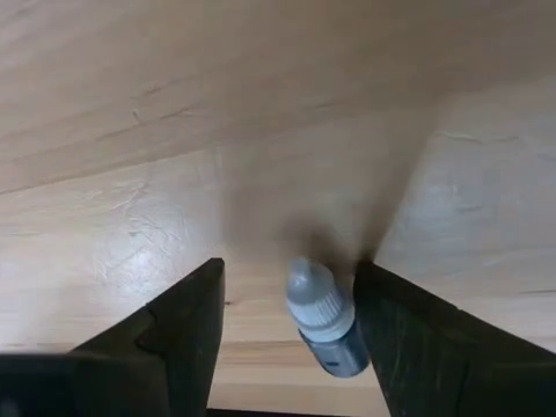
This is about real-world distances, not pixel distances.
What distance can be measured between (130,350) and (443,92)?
0.069 m

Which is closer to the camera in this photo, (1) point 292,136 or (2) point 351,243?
(1) point 292,136

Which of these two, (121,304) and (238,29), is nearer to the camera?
(238,29)

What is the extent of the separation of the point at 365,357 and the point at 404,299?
0.152 ft

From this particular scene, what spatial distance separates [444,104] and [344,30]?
0.024 meters

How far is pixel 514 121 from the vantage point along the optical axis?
0.237 feet

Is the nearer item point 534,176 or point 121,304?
point 534,176

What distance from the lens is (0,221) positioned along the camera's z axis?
118 millimetres

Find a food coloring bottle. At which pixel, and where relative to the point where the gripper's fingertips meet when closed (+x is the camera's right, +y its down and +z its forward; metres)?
(323, 322), offset (0.008, 0.013, -0.004)

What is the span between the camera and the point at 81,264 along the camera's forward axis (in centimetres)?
13.1

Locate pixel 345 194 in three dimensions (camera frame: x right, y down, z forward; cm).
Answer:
(1.6, -0.3, 9.1)

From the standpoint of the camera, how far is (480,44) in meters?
0.063

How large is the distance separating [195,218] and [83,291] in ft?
0.243

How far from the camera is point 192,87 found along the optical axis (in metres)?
0.075

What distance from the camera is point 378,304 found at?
0.090m

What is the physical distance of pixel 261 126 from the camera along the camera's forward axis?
80 mm

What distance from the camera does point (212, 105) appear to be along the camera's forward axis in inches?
3.06

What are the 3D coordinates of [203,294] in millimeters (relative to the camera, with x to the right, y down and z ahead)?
(-15, 17, 75)
